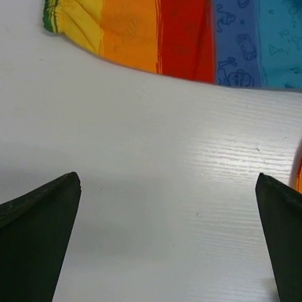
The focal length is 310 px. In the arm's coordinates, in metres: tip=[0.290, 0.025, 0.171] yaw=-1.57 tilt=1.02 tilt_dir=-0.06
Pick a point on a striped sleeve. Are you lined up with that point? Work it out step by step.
Striped sleeve: at (201, 16)
Going straight down, the gripper lands at: (157, 184)
Gap right in the image ≈ 0.045 m
Gap up in the image ≈ 0.174 m
Image right, in the arm's axes = (cos(yaw), sin(yaw)) = (cos(-1.57), sin(-1.57)) = (0.001, -1.000)
Image up, in the arm's axes = (-sin(yaw), cos(yaw)) = (1.000, 0.001)
Move = gap right × image right + gap up × image up = 0.045 × (0.001, -1.000) + 0.174 × (1.000, 0.001) = (0.174, -0.045) m
Goal = tip + move = (0.290, 0.025) + (0.174, -0.045) = (0.464, -0.020) m
Length of the move = √(0.174² + (-0.045)²) = 0.180 m
Lined up (within 0.02 m)? 0.180 ≥ 0.02, so no
